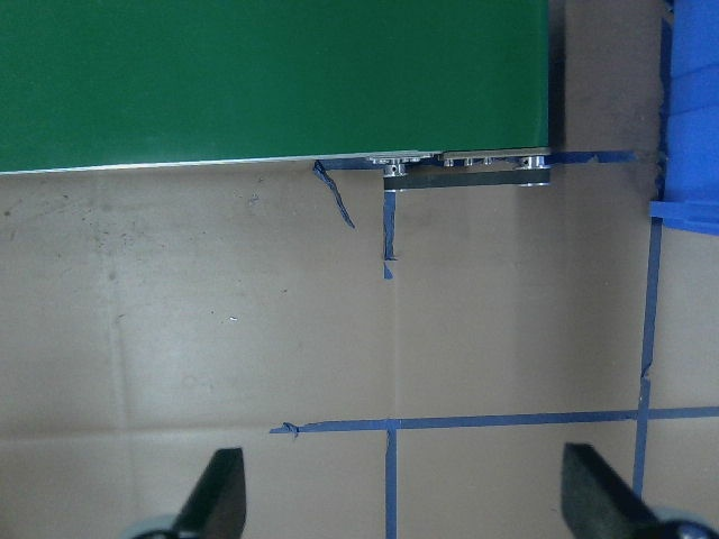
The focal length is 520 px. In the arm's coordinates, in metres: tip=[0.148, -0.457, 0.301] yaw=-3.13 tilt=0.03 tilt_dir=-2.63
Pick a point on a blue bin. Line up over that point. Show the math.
Blue bin: at (690, 204)
Going straight down, the gripper lands at: (366, 301)
Gap right in the image ≈ 0.252 m
Gap up in the image ≈ 0.079 m
Image right, in the arm's axes = (cos(yaw), sin(yaw)) = (cos(-3.13), sin(-3.13)) = (-1.000, -0.012)
Image up, in the arm's axes = (-sin(yaw), cos(yaw)) = (0.012, -1.000)
Move = gap right * image right + gap up * image up = 0.252 * (-1.000, -0.012) + 0.079 * (0.012, -1.000) = (-0.251, -0.082) m
Goal = tip + move = (0.148, -0.457) + (-0.251, -0.082) = (-0.103, -0.539) m
Length of the move = sqrt((-0.251)^2 + (-0.082)^2) = 0.264 m
Already lined up (within 0.02 m)? 0.264 >= 0.02, so no
